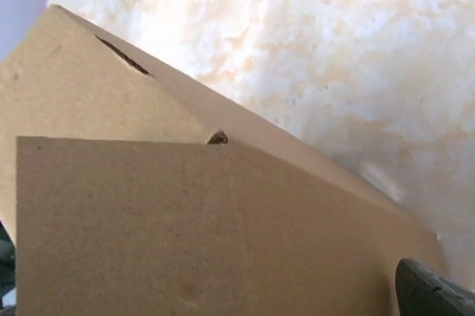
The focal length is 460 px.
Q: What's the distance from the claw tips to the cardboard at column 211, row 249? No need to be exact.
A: The gap is 0.06 meters.
